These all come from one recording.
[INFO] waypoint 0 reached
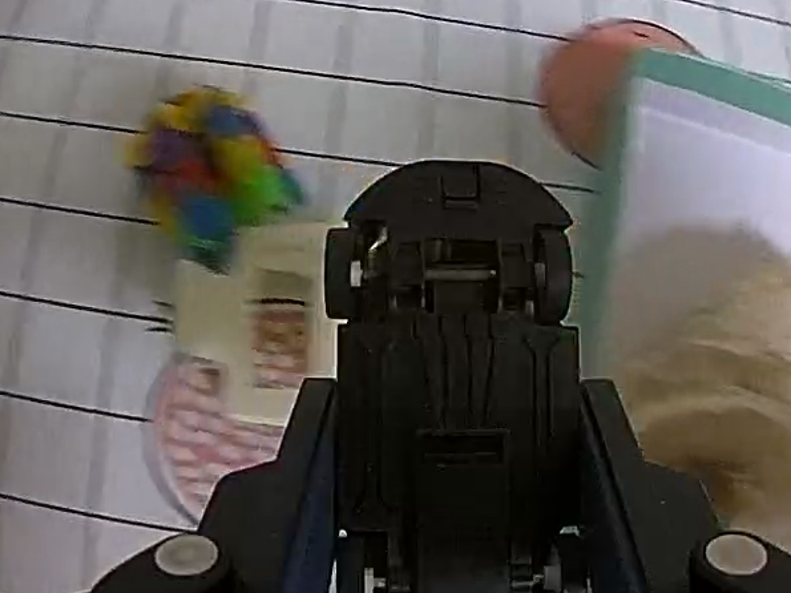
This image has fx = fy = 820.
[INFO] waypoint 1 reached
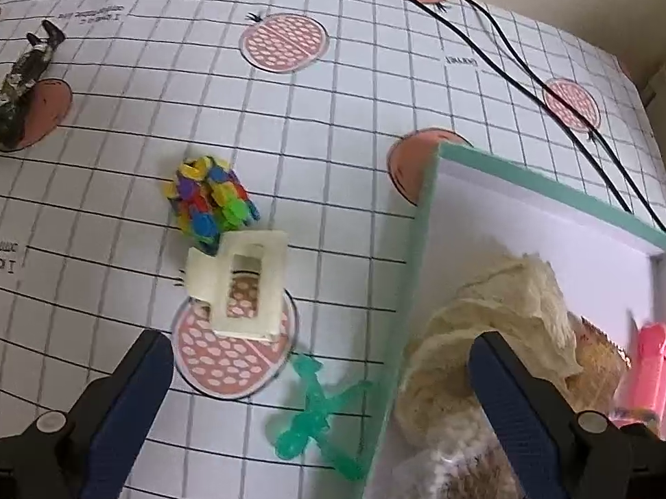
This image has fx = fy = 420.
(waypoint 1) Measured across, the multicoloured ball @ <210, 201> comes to 39 mm.
